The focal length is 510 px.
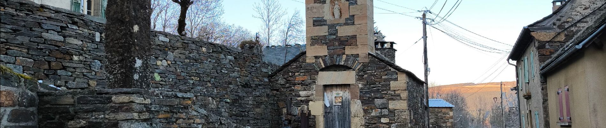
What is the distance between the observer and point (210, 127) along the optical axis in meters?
7.68

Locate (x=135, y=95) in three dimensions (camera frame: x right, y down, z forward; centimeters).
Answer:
(-198, 37, 597)

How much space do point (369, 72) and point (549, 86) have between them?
4043 mm

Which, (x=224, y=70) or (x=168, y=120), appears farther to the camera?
(x=224, y=70)

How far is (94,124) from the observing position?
5.84 m

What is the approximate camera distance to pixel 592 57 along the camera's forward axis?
7422mm

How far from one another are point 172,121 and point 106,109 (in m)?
1.18

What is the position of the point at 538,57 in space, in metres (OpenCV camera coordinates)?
(5.02, -0.13, 10.77)

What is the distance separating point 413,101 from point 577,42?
245 inches

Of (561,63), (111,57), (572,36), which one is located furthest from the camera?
(572,36)

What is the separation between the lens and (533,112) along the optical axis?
43.6 ft

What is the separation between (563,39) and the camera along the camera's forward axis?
1062 centimetres

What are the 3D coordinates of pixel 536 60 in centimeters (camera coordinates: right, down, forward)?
(520, -9, 1123)

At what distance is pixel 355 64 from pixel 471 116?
53.9 meters

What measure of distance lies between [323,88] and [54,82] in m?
6.83

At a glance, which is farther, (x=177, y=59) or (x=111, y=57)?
(x=177, y=59)

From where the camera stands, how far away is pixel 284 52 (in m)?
21.9

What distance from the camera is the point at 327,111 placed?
1301 centimetres

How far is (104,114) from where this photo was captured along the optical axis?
19.2ft

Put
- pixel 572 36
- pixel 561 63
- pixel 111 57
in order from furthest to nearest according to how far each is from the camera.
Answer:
pixel 572 36 > pixel 561 63 > pixel 111 57

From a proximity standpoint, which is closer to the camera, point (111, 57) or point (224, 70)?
point (111, 57)

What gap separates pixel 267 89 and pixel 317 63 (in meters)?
1.47

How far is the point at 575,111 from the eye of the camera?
28.4 ft
